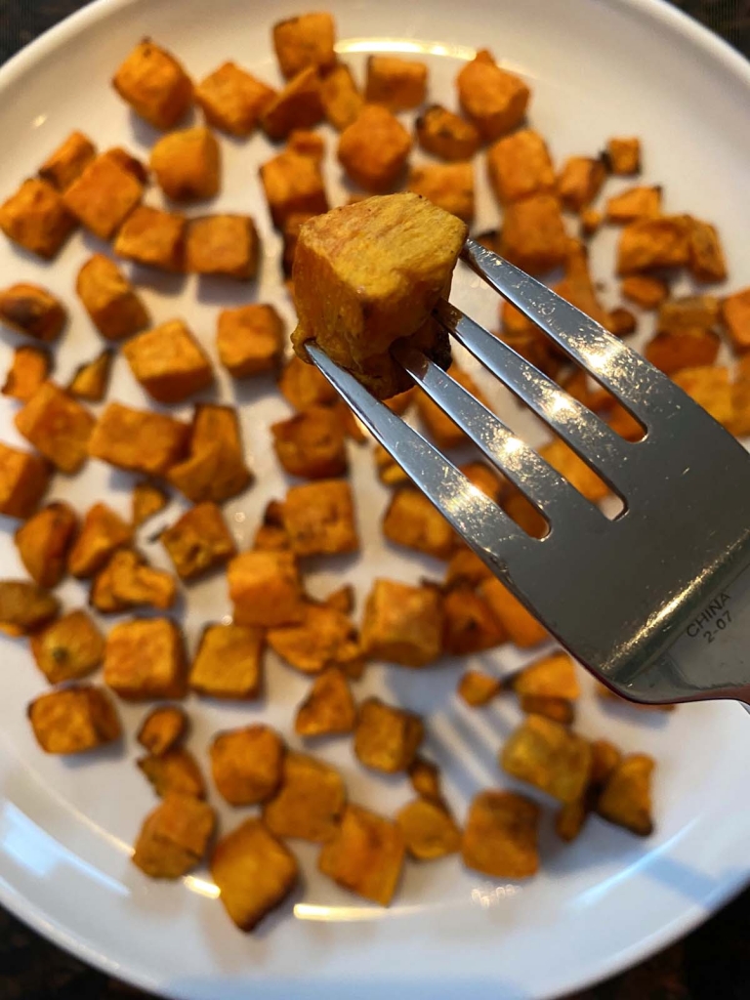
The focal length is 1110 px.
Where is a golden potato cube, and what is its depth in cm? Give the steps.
Pixel: (252, 873)
Edges: (250, 930), (253, 819)
Size in the image = √((253 - 250)² + (930 - 819)²) = 111 px
True size ≈ 2.5 cm
Depth = focal length · true size / size in the image = 1110 · 2.5 / 111 = 25.0 cm
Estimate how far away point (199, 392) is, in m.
0.279
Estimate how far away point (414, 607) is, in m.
0.254
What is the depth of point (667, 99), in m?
0.281
